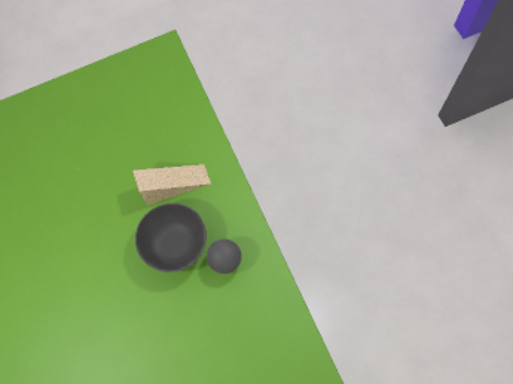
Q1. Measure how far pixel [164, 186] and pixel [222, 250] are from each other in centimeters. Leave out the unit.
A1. 17.9

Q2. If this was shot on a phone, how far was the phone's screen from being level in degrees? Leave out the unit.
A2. 22

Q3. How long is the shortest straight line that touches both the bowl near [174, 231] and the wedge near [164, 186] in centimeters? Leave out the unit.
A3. 3.0

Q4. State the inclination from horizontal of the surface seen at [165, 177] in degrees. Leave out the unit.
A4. 30

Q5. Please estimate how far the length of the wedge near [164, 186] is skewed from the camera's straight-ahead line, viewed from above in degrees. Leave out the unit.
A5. 74

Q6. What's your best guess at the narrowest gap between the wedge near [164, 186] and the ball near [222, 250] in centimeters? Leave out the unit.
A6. 13.1

